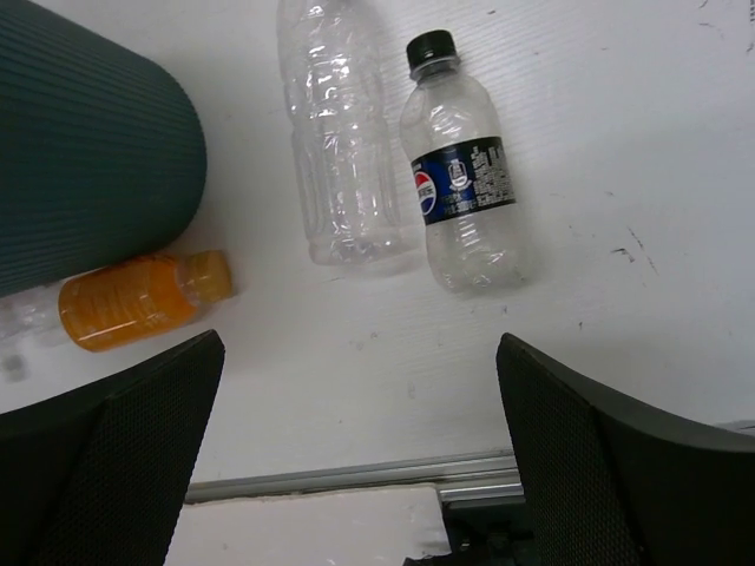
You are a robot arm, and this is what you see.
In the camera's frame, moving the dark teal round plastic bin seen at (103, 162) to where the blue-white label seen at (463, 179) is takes 206 mm right, 11 mm down and 1 mm back.
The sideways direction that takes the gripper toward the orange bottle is left.
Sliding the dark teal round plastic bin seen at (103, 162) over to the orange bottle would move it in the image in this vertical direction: down.
